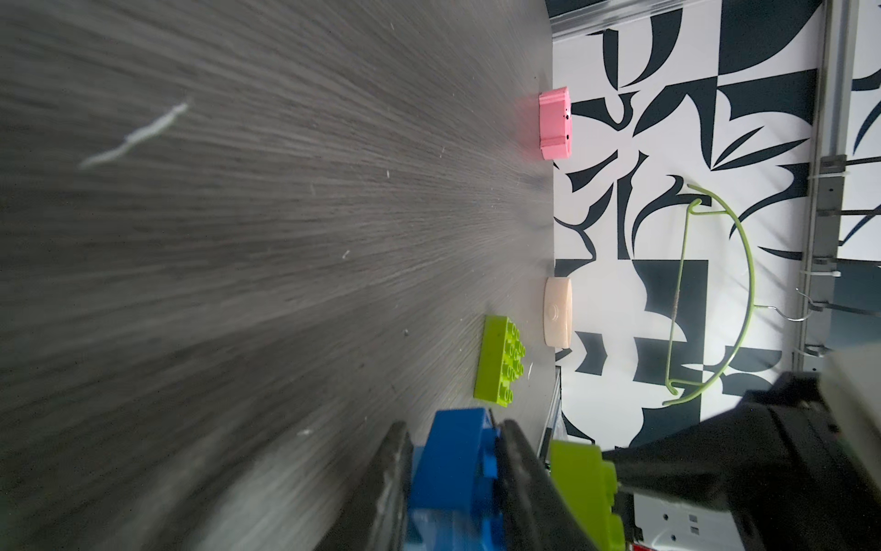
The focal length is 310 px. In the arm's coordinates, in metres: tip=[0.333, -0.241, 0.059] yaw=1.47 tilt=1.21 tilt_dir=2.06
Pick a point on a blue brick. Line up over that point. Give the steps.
Blue brick: at (453, 453)
Going straight down, the gripper lands at: (448, 439)
Gap right in the picture ≈ -0.005 m
Gap up in the picture ≈ -0.001 m
Picture right, in the arm's axes = (cos(yaw), sin(yaw)) = (cos(1.47), sin(1.47)) = (0.101, 0.995)
Picture up, in the arm's axes = (-sin(yaw), cos(yaw)) = (-0.995, 0.101)
Move = gap right × picture right + gap up × picture up = -0.005 × (0.101, 0.995) + (-0.001) × (-0.995, 0.101) = (0.000, -0.005) m
Target = tip + move = (0.333, -0.241) + (0.000, -0.005) = (0.333, -0.246) m
Length of the move = √(0.000² + (-0.005)²) = 0.005 m
Already lined up (within 0.02 m)? 0.005 < 0.02, so yes
